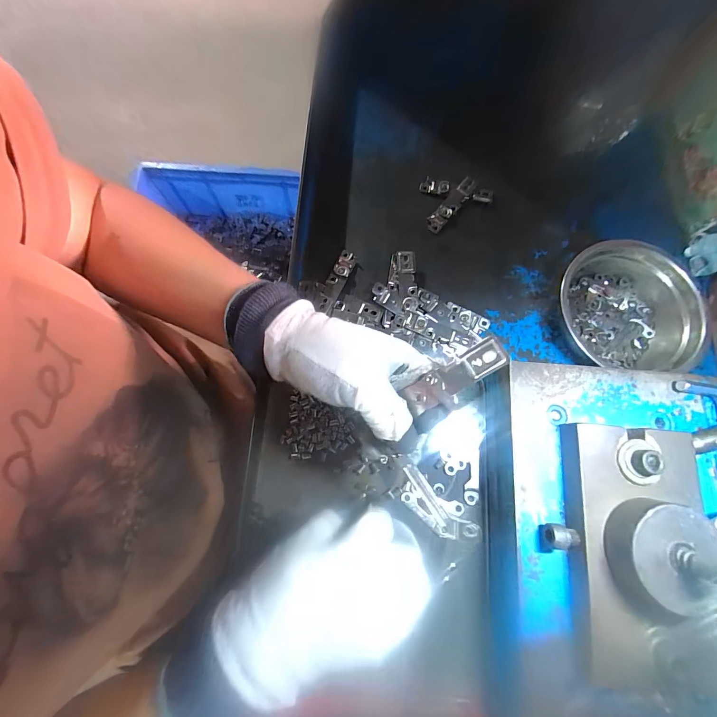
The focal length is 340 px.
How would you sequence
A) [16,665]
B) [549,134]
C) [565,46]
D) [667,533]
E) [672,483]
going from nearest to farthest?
[16,665] < [667,533] < [672,483] < [565,46] < [549,134]

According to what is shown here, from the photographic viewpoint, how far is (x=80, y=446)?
189 mm

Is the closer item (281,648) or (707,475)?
(281,648)

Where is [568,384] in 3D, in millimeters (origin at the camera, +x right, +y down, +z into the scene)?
(159, 20, 258)

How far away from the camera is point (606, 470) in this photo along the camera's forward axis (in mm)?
227

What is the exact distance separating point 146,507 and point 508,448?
0.868 ft

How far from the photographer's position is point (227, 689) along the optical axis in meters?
0.211

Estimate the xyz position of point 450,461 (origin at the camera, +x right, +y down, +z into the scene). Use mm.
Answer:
(78, 88, 289)

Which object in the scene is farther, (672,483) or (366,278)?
(366,278)

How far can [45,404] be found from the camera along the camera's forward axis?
17.1 cm

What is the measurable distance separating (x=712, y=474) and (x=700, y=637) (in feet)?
0.362

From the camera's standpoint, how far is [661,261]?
0.334 meters

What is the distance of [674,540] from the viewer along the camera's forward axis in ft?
0.641

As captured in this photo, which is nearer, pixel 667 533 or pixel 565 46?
pixel 667 533

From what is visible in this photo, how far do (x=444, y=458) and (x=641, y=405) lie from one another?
0.502 ft

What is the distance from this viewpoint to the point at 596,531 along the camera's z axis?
0.219 meters

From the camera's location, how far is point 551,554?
231 millimetres

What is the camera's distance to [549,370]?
0.855 ft

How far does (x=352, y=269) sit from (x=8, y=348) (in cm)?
28.9

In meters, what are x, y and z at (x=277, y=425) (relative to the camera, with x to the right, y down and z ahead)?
(-0.071, 0.058, 0.298)

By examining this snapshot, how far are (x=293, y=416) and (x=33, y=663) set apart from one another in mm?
191

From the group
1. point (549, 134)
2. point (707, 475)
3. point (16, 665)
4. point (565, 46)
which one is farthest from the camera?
point (549, 134)
